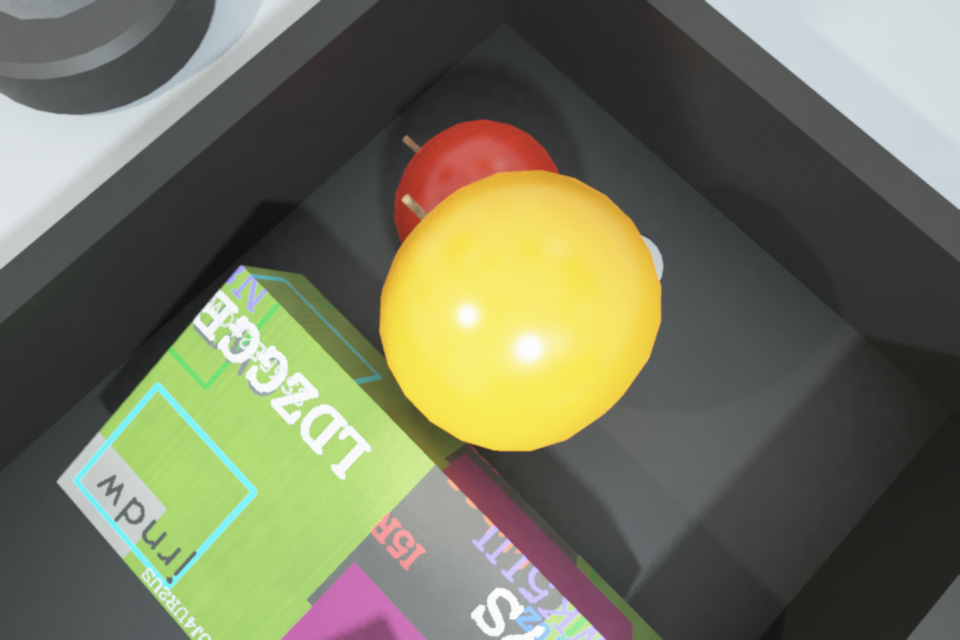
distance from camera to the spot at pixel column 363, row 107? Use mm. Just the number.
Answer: 277
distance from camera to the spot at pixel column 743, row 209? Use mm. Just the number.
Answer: 281
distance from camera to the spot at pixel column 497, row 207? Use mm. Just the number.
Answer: 178
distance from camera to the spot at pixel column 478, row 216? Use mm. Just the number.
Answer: 177
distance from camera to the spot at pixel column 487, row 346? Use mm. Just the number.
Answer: 170
